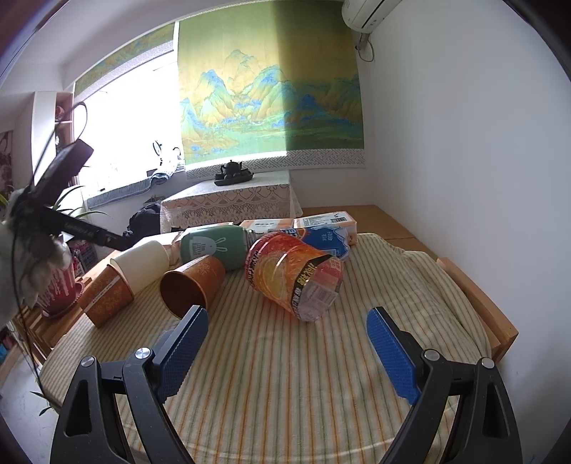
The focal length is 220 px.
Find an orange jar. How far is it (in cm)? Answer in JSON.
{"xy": [298, 276], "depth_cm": 22.1}
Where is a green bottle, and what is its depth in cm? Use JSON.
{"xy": [227, 242], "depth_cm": 33.4}
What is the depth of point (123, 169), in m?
2.216
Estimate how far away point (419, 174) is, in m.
1.018
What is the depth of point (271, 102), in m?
1.434
